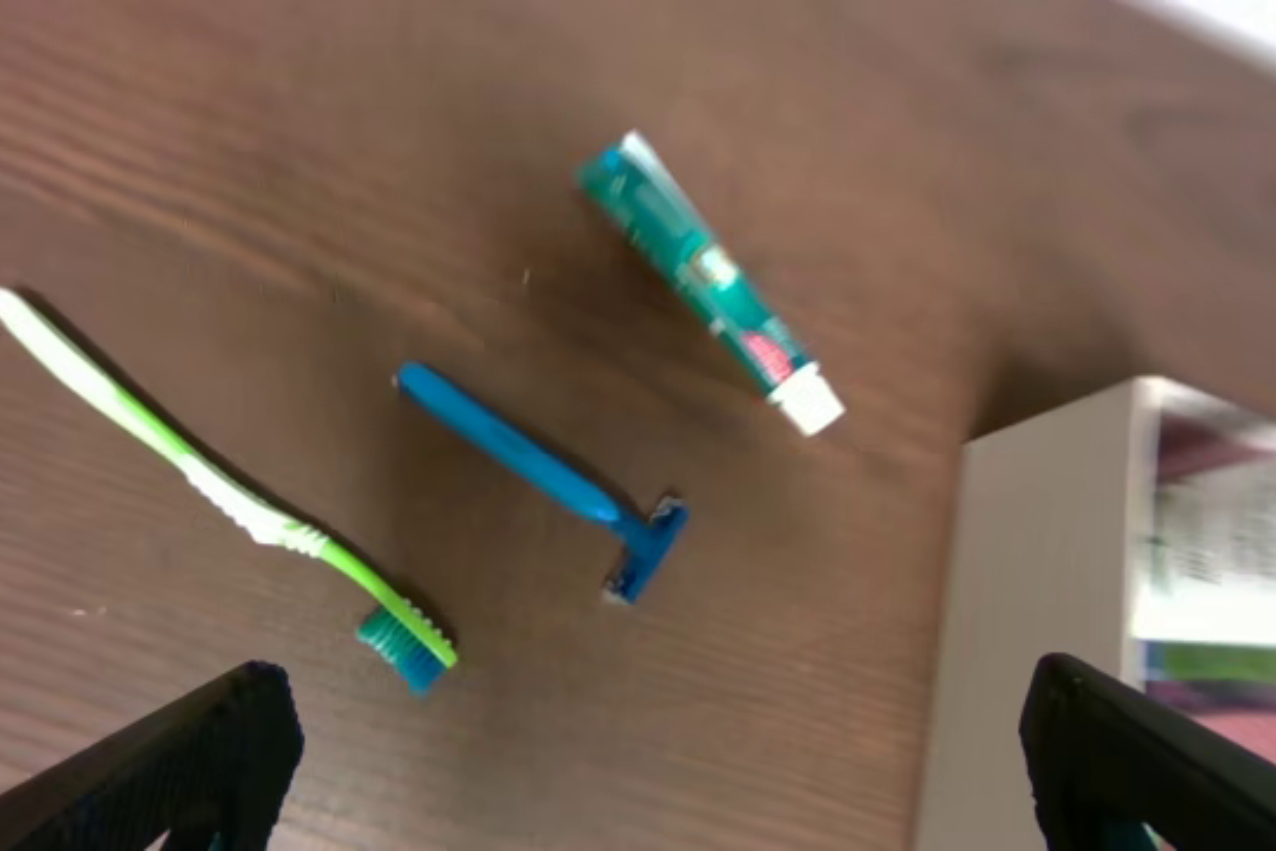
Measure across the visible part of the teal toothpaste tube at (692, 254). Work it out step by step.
Real span ≈ 14.1 cm
Endpoints: (605, 154), (835, 418)
Span in the image = sqrt((835 - 605)^2 + (418 - 154)^2) = 350 px
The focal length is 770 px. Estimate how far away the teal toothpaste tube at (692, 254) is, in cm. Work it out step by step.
Distance = focal length * real span / span in the image = 770 * 14.1 / 350 = 31.0 cm
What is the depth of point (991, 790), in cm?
25.1
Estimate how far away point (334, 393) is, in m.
0.268
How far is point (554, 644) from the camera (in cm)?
26.4
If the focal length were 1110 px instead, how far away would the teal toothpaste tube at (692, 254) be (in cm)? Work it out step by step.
Distance = focal length * real span / span in the image = 1110 * 14.1 / 350 = 44.7 cm
